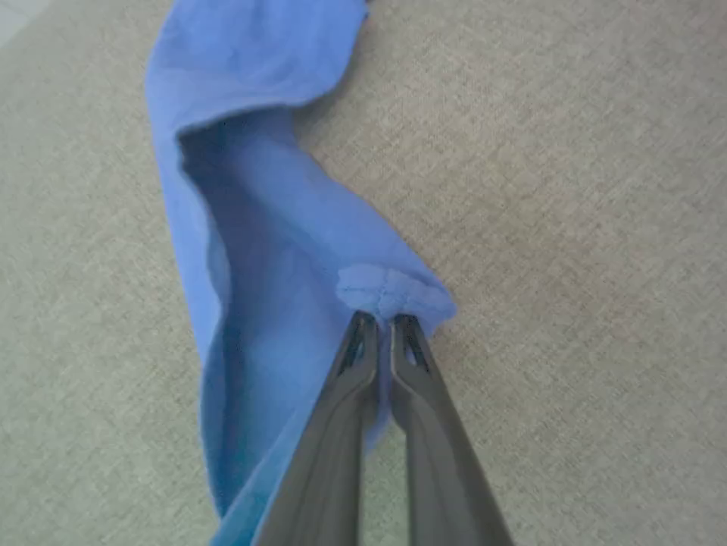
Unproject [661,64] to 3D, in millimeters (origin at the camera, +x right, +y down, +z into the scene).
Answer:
(101, -72, 114)

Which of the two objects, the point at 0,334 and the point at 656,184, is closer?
the point at 656,184

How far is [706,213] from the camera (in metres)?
0.103

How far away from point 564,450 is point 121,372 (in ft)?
0.481

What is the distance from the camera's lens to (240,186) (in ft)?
0.467

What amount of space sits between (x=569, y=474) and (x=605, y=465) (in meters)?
0.011

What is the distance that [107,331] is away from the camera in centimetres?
14.3

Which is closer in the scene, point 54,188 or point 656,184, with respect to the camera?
point 656,184

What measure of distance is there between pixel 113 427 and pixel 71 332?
0.042m

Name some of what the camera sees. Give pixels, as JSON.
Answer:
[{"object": "blue sleeve cuff", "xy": [394, 291]}]

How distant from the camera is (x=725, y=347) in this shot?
9.7 cm

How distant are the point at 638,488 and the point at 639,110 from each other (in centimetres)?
11.6

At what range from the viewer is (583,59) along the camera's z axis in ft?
0.394

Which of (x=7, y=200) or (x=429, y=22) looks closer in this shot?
(x=429, y=22)

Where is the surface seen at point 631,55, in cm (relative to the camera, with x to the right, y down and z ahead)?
(9.2, -7.5, 11.7)

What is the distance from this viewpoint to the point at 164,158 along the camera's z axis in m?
0.142

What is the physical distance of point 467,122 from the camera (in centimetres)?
12.5

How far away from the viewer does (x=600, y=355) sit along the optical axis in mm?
103
